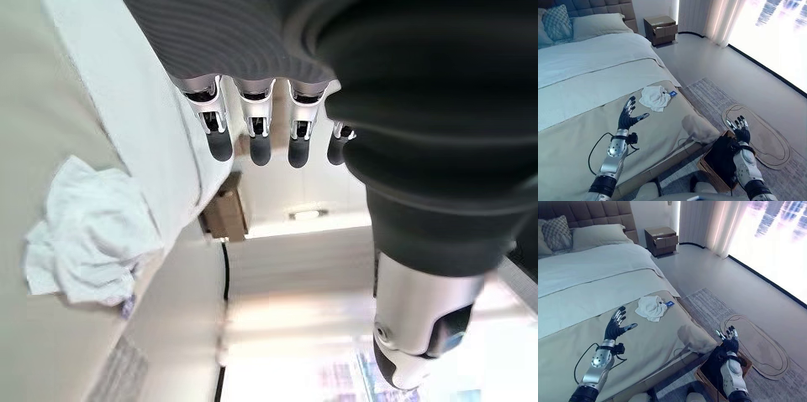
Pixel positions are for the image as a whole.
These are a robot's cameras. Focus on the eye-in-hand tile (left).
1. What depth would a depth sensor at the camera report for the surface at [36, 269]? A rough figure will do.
0.31 metres.
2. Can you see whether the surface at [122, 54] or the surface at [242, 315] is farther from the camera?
The surface at [242, 315].
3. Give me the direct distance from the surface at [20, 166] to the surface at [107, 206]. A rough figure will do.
0.11 metres.
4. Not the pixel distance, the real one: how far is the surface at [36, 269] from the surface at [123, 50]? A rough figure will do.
0.46 metres.
